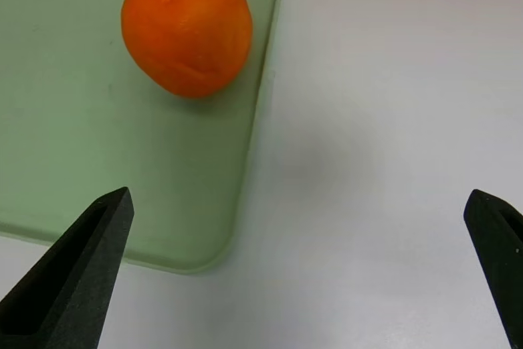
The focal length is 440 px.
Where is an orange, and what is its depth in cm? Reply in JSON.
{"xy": [187, 35], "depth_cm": 22.5}
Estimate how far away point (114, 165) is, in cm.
29.9
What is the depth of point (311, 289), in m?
0.282
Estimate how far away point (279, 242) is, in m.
0.286
